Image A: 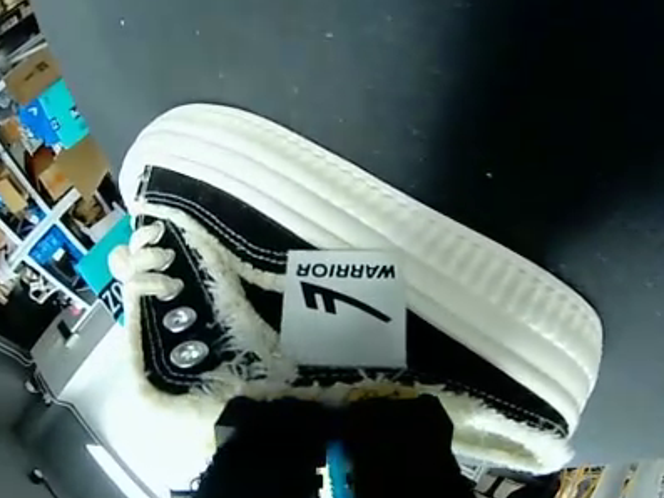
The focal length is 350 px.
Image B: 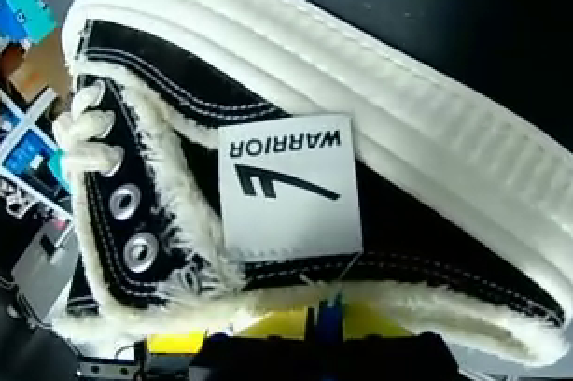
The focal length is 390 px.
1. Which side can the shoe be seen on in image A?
Left
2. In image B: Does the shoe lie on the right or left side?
Right
